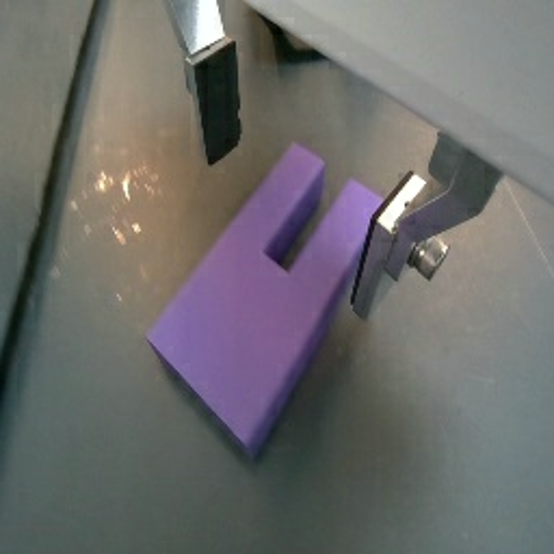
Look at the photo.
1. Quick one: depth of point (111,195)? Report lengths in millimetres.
188 millimetres
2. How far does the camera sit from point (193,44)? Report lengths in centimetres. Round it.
14 centimetres
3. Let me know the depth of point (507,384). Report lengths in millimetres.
138 millimetres
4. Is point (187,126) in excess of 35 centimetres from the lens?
no
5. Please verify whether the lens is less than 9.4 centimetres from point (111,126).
no
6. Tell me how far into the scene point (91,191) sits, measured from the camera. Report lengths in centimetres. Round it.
19 centimetres
